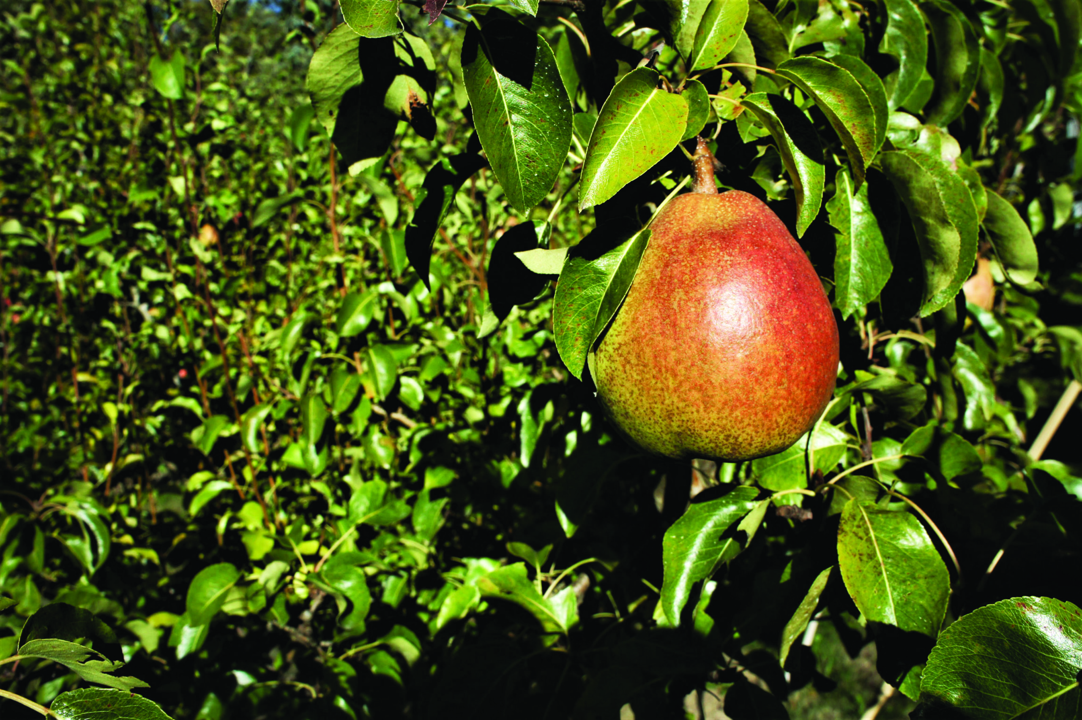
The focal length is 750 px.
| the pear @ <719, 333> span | 10.4 cm. |
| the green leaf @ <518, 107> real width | 3.1 cm. |
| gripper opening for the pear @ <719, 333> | 7.4 cm. |
